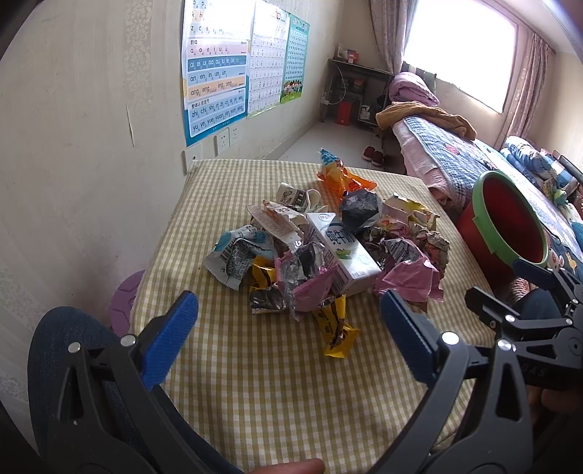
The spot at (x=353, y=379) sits 0.18 m from the camera.
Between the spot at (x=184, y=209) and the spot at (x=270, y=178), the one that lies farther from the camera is the spot at (x=270, y=178).
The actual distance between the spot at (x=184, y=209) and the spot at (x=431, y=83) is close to 2.79 m.
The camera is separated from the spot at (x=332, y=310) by 0.21 m.
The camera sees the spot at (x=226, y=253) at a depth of 0.25 m.
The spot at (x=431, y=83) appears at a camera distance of 1.76 m.
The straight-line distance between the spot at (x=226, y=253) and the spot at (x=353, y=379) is 0.20 m.
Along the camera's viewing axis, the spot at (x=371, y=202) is 0.26 m out.
